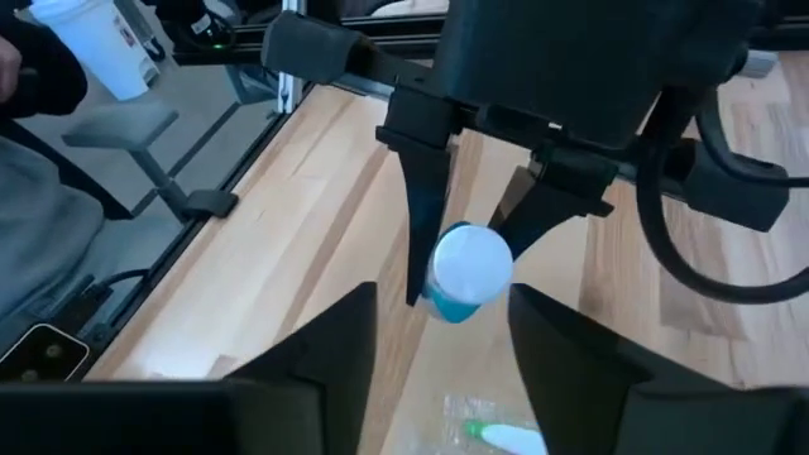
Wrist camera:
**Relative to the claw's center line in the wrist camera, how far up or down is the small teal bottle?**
up 4 millimeters

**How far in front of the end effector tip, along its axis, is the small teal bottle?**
10 millimeters

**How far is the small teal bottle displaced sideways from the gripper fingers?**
right 8 millimeters

